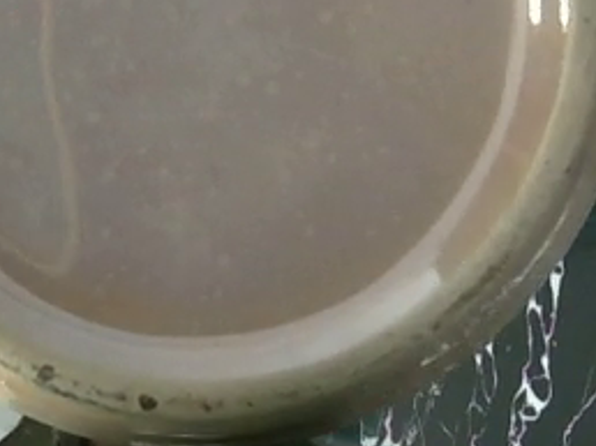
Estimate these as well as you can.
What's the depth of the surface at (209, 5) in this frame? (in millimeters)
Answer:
80
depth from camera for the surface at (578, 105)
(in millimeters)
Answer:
82
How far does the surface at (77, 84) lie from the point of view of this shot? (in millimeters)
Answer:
79
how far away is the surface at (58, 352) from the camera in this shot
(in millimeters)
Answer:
78
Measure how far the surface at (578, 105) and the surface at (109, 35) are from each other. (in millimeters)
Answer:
41
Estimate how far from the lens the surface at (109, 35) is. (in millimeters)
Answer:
79
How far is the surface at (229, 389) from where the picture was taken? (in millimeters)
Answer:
79
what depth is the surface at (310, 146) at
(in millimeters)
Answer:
81
